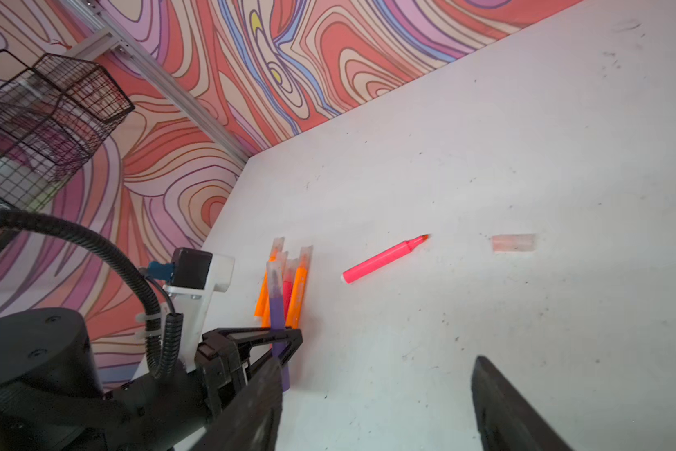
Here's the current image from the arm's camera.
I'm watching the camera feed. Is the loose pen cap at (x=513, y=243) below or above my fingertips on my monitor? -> Above
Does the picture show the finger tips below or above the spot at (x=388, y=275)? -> Below
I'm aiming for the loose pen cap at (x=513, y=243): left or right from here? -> Right
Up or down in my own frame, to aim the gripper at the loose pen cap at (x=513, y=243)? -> Down
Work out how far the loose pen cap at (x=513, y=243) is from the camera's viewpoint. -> 27.0cm
